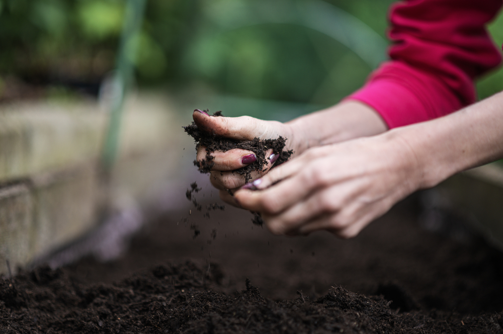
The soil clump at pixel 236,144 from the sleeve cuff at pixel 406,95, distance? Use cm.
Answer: 17.5 cm
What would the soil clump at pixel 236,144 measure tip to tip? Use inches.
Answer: 3.0 in
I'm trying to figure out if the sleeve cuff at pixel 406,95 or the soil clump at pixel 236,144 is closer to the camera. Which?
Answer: The soil clump
